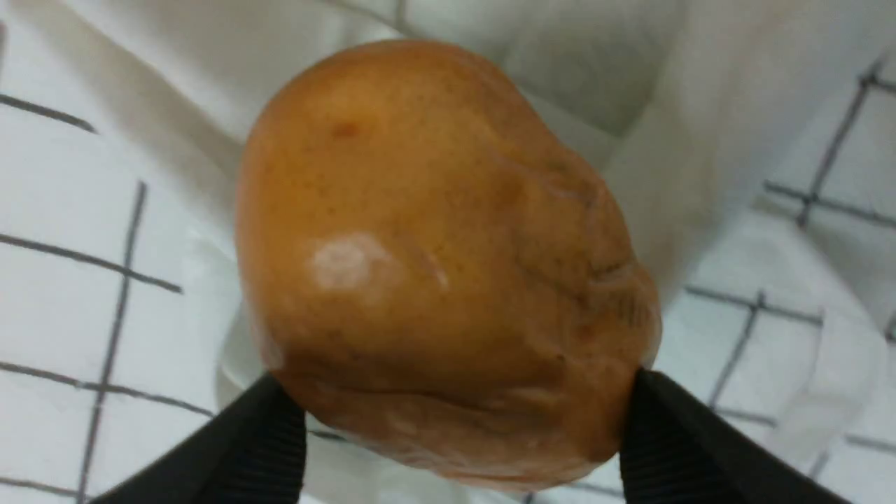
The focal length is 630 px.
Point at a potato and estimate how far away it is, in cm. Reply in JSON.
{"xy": [434, 266], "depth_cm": 8.4}
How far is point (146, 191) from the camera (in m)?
0.184
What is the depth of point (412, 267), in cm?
8.4
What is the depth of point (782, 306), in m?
0.203
